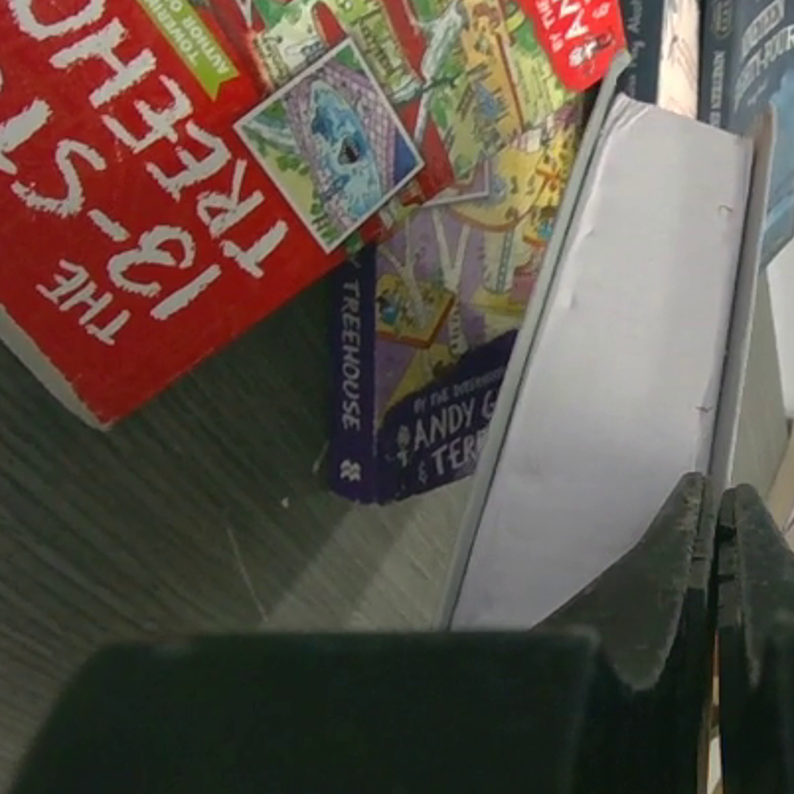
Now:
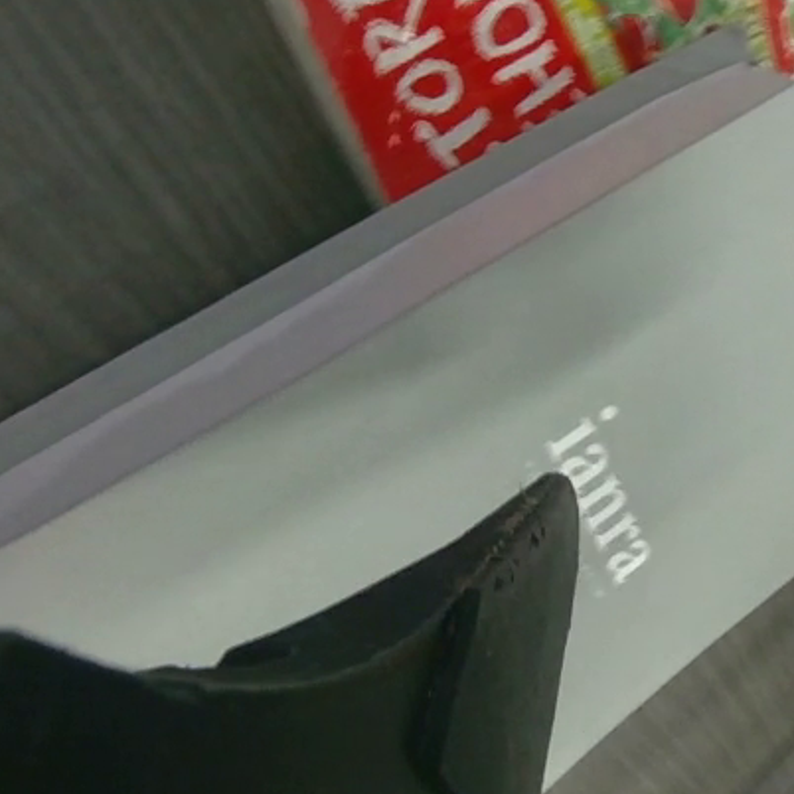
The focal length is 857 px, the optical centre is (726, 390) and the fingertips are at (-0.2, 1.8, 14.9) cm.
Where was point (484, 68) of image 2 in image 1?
[33, 50]
